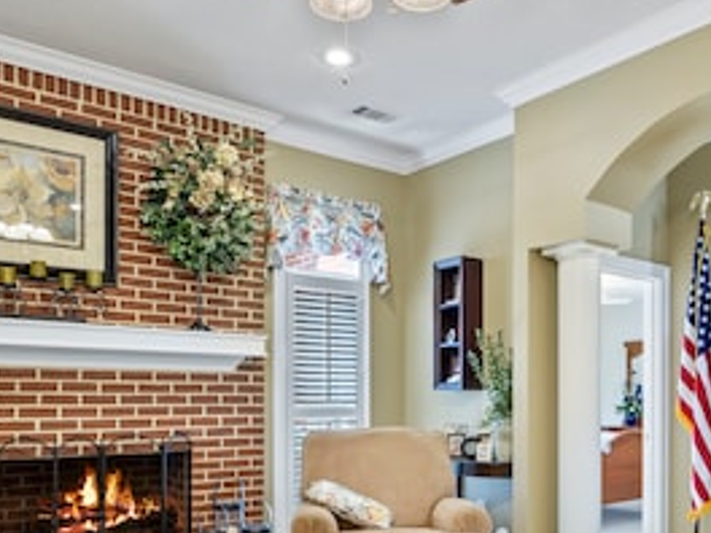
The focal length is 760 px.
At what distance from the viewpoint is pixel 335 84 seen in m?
4.73

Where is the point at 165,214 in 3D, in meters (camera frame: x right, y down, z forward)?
(-1.10, -0.28, 4.71)

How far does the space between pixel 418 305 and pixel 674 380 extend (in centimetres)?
193

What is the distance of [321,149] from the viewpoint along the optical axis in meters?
5.64

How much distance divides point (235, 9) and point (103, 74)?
1.17 meters

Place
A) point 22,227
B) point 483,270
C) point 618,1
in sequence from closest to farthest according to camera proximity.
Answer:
1. point 618,1
2. point 22,227
3. point 483,270

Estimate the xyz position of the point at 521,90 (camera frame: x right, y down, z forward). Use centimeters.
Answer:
(96, -97, 444)

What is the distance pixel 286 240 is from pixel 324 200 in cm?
44

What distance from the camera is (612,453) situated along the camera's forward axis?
754 cm

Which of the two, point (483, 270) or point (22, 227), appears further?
point (483, 270)

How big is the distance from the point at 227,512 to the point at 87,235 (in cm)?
181

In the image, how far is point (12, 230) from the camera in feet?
14.1

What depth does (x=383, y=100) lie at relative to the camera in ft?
16.1

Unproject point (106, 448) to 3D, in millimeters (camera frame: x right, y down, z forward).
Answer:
(-1408, 1057, 4355)

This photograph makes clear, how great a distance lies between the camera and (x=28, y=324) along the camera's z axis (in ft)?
13.3

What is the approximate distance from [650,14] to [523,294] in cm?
153

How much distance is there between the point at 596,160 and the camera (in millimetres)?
3966

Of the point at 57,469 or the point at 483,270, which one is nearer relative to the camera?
the point at 57,469

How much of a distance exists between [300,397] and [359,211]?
1424 mm

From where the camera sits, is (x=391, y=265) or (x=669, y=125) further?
(x=391, y=265)

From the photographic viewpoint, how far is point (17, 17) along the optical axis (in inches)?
162

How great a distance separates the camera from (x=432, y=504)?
4162 mm

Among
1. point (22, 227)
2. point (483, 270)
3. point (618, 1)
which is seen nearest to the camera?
point (618, 1)
